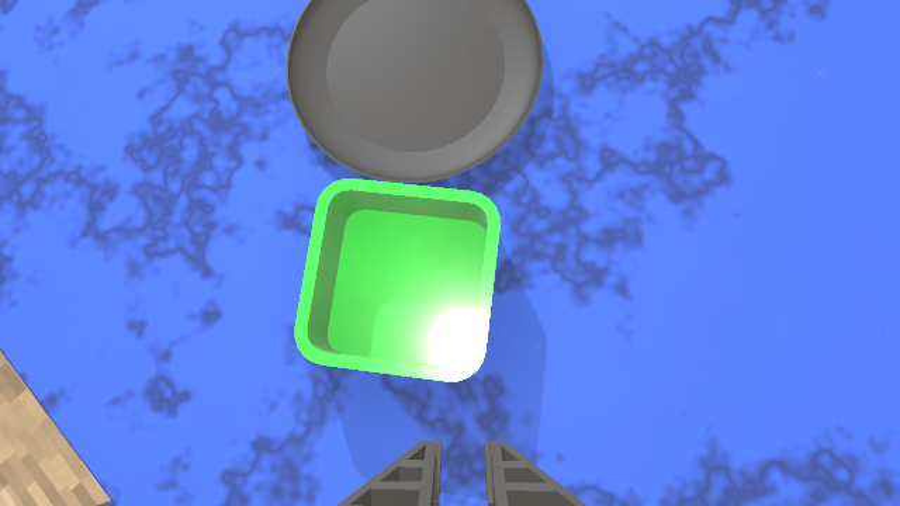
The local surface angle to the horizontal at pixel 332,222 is 89 deg.
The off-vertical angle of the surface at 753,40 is 90 deg.
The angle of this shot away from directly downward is 11 deg.
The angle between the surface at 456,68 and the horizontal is 0 deg.
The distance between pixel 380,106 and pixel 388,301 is 11.5 centimetres.
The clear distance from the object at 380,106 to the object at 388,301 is 0.9 centimetres.
